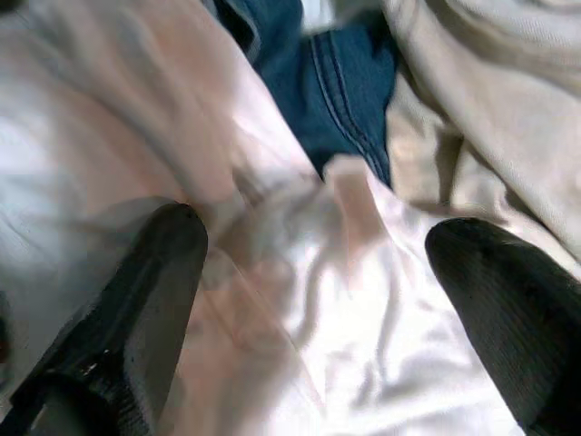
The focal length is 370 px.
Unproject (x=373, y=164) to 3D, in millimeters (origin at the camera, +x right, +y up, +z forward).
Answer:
(33, 18, 139)

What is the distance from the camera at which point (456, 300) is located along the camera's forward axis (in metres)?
0.092

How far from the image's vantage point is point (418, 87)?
153 millimetres

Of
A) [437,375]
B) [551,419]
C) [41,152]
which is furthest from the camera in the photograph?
[437,375]

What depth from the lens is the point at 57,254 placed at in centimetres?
9.2

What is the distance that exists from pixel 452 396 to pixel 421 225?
57mm

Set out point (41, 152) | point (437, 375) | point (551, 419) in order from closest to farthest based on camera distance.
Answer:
point (551, 419)
point (41, 152)
point (437, 375)

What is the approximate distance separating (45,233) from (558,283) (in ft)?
0.365

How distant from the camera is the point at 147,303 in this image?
2.52 inches

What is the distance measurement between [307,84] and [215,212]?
6.5cm

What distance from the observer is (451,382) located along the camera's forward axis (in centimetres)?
11.9

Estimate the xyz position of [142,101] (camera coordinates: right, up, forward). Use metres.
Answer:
(-0.039, 0.030, 0.098)

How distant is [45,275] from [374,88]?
0.130m

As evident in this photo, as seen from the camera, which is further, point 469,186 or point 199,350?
point 469,186

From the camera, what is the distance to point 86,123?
9.4cm

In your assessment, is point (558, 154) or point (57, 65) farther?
point (558, 154)

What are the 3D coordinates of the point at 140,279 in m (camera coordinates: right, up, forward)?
(-0.027, -0.012, 0.066)

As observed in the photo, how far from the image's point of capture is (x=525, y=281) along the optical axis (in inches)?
2.62

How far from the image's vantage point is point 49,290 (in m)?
0.091

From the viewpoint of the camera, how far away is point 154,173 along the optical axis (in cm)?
9.9

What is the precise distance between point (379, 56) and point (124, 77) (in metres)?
0.102

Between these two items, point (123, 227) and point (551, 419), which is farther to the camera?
point (123, 227)

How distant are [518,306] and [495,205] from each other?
0.084 m
